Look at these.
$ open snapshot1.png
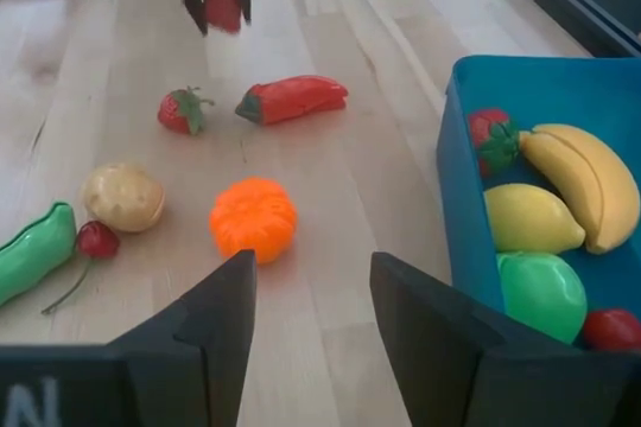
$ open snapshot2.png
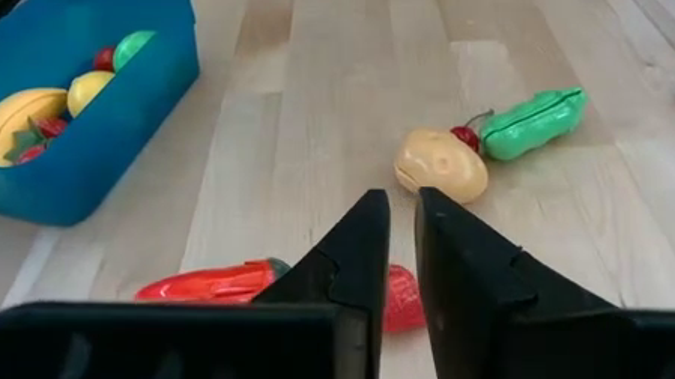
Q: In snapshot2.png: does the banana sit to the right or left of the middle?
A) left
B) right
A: A)
